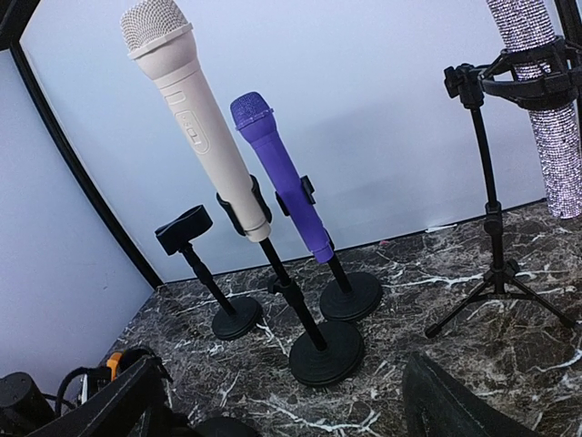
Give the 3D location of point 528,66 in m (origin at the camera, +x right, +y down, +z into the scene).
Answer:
(0.162, -0.100, 0.143)

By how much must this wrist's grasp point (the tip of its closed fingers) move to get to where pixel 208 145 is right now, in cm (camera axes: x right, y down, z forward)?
(-5.7, -10.8, 13.5)

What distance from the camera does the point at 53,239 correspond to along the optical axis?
0.70 metres

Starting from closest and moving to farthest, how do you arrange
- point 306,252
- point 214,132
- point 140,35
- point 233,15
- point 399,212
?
point 140,35, point 214,132, point 233,15, point 399,212, point 306,252

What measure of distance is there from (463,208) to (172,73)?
555 millimetres

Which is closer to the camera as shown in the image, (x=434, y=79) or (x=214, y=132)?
(x=214, y=132)

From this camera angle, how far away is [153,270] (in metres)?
0.95

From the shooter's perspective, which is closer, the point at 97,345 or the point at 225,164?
the point at 225,164

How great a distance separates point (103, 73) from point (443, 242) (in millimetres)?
829

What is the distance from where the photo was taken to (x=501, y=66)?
0.17 metres

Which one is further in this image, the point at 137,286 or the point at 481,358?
the point at 137,286

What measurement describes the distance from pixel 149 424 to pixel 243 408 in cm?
38.5

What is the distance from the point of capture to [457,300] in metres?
0.39

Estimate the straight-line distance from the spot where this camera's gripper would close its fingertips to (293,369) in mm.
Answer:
360

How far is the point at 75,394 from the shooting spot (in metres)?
0.60

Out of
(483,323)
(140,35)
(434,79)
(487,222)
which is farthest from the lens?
(434,79)

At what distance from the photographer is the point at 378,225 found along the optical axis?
0.61 m

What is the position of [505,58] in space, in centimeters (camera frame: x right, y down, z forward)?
(15.6, -11.2, 15.9)

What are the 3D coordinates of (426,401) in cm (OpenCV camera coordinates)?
(4.4, 5.6, 7.7)

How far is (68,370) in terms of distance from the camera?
2.055 ft

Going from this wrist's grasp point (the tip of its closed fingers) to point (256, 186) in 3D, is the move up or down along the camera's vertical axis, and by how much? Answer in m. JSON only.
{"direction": "up", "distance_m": 0.081}

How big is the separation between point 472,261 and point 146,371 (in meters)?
0.49

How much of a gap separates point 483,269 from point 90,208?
99.9cm

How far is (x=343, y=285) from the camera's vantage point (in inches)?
19.16

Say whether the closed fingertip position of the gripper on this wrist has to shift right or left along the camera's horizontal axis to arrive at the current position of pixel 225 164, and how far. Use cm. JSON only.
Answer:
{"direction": "left", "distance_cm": 4.6}

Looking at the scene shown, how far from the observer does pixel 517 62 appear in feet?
0.49

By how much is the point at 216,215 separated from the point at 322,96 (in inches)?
14.82
